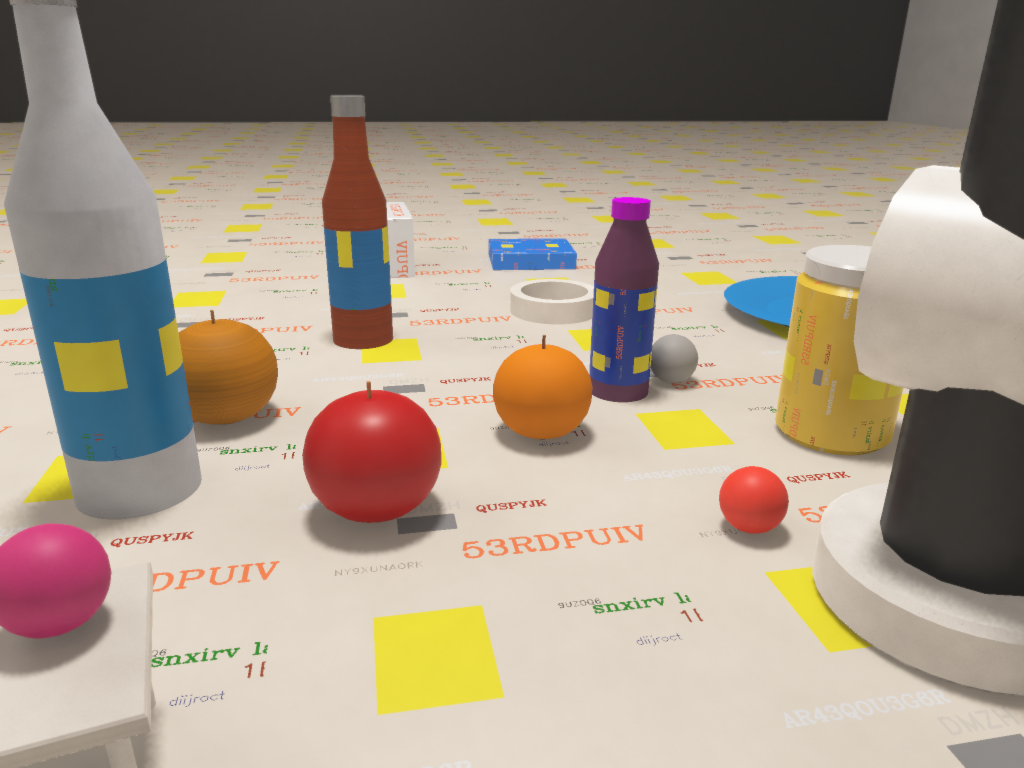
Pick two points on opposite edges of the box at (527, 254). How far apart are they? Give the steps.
Physical size ≈ 11.8 cm
Edges: (489, 254), (576, 254)
Size in the image = 576 − 489 = 87 px
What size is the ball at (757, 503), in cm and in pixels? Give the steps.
Physical size ≈ 3.9 cm
Edges: (729, 475), (778, 524)
Size in the image = √((778 − 729)² + (524 − 475)²) = 69 px
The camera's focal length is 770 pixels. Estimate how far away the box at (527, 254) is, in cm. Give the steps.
Distance = focal length × physical size ÷ size in the image = 770 × 11.8 ÷ 87 = 104.4 cm
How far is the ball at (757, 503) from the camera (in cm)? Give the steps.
Distance = focal length × physical size ÷ size in the image = 770 × 3.9 ÷ 69 = 43.5 cm
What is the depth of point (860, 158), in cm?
240.5
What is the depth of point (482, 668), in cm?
35.9
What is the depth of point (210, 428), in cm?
59.0
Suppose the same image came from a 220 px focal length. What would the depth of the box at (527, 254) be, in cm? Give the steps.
Distance = focal length × physical size ÷ size in the image = 220 × 11.8 ÷ 87 = 29.8 cm
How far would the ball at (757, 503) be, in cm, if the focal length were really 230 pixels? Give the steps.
Distance = focal length × physical size ÷ size in the image = 230 × 3.9 ÷ 69 = 13.0 cm
